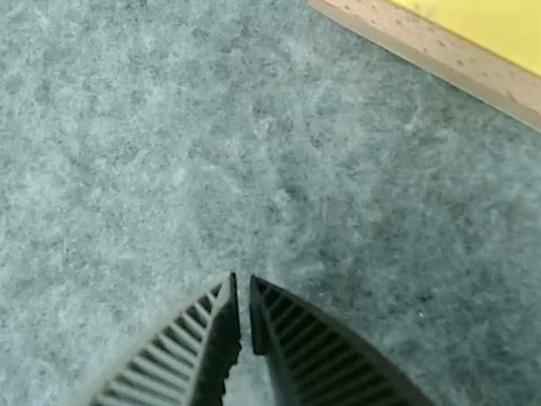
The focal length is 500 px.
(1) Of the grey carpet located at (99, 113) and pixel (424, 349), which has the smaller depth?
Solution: pixel (424, 349)
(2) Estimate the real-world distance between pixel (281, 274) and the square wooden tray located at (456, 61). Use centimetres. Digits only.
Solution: 8.3
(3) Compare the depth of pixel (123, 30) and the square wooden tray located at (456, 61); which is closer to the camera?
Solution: square wooden tray located at (456, 61)
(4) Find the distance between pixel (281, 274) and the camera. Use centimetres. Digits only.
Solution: 15.8
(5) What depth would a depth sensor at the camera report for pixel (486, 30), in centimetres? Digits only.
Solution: 14.8
